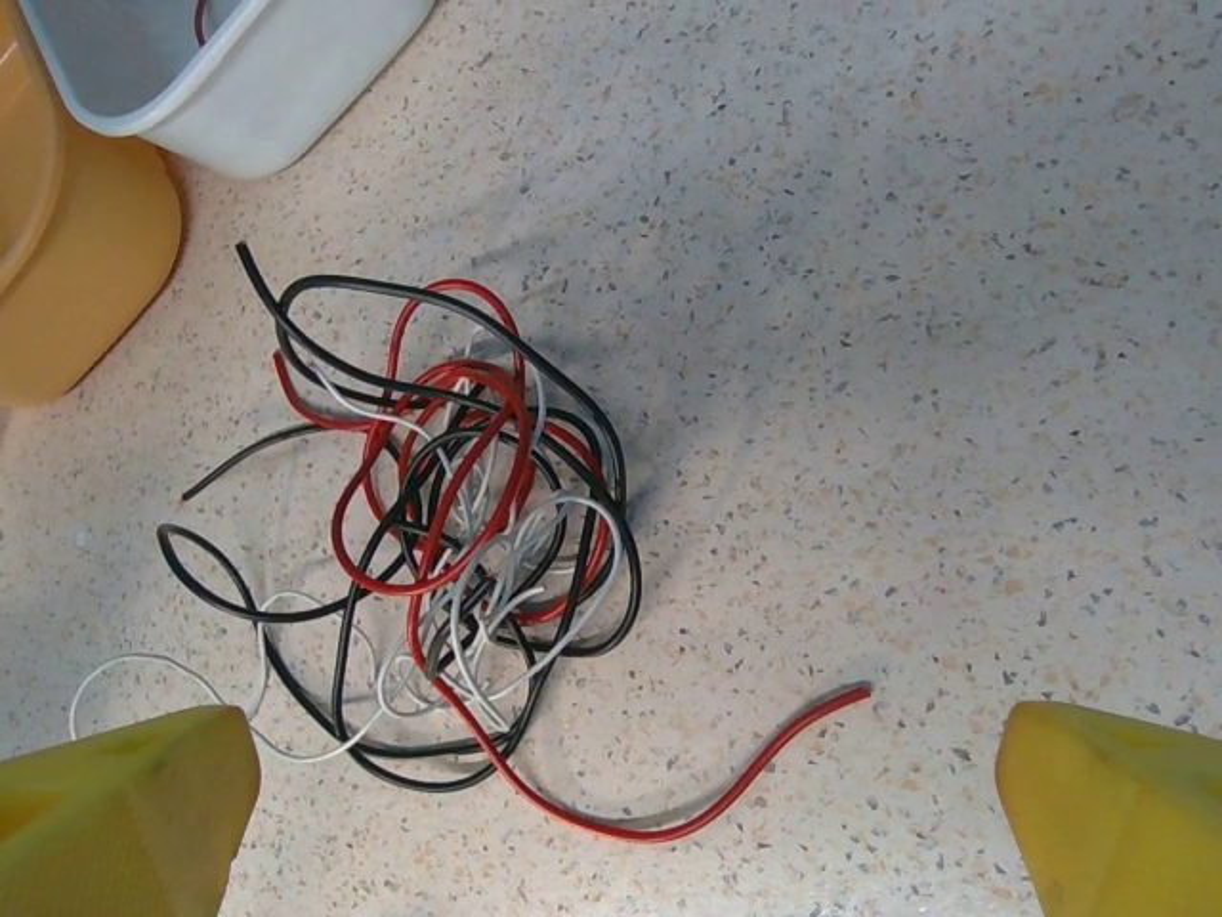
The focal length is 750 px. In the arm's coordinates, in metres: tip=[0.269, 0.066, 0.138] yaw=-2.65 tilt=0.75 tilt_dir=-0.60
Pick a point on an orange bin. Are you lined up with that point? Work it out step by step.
Orange bin: at (90, 211)
Where the gripper would land if lowered vertically: (808, 668)
Gap right in the image ≈ -0.260 m
Gap up in the image ≈ 0.175 m
Image right, in the arm's axes = (cos(yaw), sin(yaw)) = (cos(-2.65), sin(-2.65)) = (-0.882, -0.472)
Image up, in the arm's axes = (-sin(yaw), cos(yaw)) = (0.472, -0.882)
Move = gap right · image right + gap up · image up = -0.260 · (-0.882, -0.472) + 0.175 · (0.472, -0.882) = (0.312, -0.032) m
Target = tip + move = (0.269, 0.066) + (0.312, -0.032) = (0.581, 0.034) m
Distance to move = √(0.312² + (-0.032)²) = 0.314 m
Lined up (within 0.02 m)? 0.314 ≥ 0.02, so no
